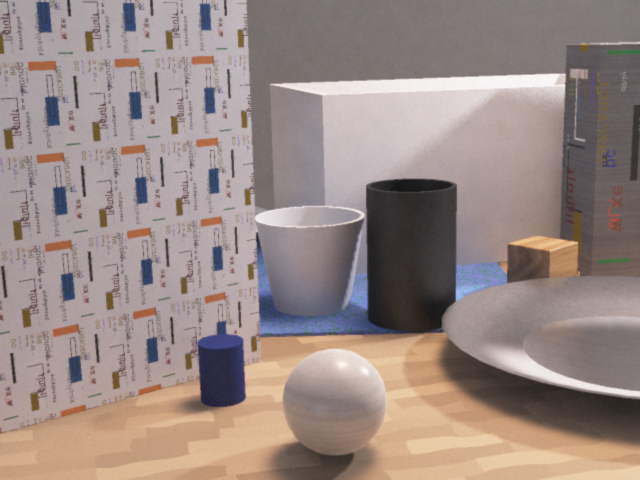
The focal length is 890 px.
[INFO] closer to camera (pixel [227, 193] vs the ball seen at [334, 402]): The ball seen at [334, 402]
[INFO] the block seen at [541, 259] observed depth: 75.0 centimetres
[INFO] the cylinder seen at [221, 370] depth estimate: 54.8 centimetres
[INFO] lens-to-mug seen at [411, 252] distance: 66.6 centimetres
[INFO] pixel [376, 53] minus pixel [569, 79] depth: 326.3 centimetres
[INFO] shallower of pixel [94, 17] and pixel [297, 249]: Pixel [94, 17]
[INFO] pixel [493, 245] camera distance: 87.9 centimetres
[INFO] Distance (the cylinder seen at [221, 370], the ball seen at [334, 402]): 11.4 centimetres
